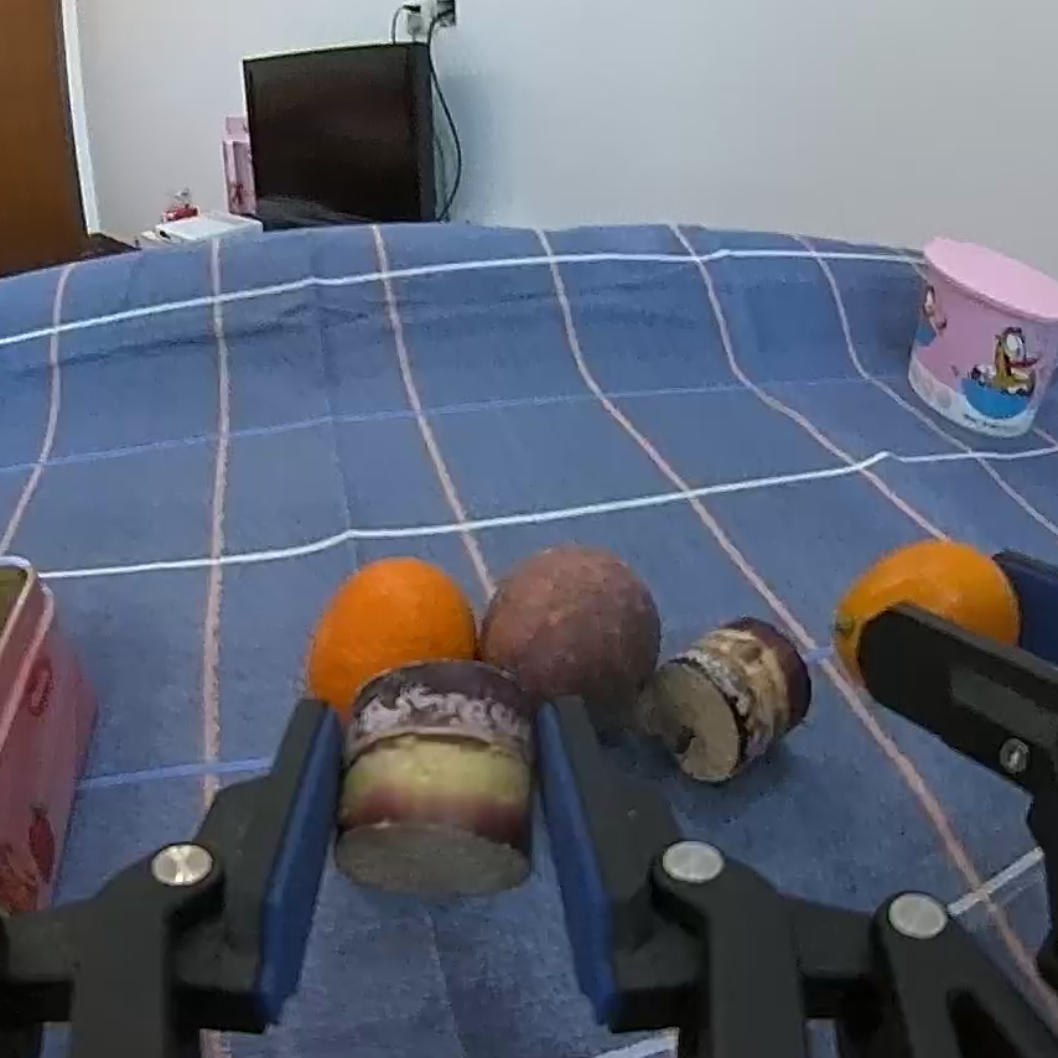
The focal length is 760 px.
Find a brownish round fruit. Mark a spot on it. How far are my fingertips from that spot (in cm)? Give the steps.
Where the fingertips would meet: pixel (437, 726), depth ≈ 13.1 cm
Brownish round fruit: pixel (572, 623), depth ≈ 16.2 cm
Ahead = object depth − fingertip depth = 16.2 − 13.1 = 3.1 cm
Right of the fingertips ≈ 2.9 cm
Down from the fingertips ≈ -1.4 cm
Total distance = √(ahead² + right² + down²) = √(3.1² + 2.9² + (-1.4)²) = 4.5 cm
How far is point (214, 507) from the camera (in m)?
0.279
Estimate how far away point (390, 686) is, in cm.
11.9
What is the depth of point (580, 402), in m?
0.349
